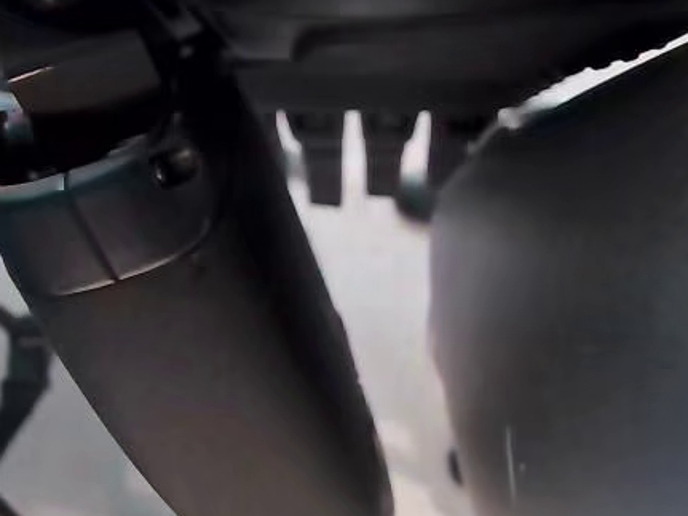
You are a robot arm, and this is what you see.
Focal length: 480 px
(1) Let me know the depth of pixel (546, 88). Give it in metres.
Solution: 0.074 metres
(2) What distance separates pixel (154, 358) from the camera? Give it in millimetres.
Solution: 64 millimetres
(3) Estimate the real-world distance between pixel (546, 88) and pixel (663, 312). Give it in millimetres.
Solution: 36 millimetres
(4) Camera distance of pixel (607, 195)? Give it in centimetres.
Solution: 6.6 centimetres
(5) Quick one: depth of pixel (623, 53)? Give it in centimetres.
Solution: 6.2 centimetres
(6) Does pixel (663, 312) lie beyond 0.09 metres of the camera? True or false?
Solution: False
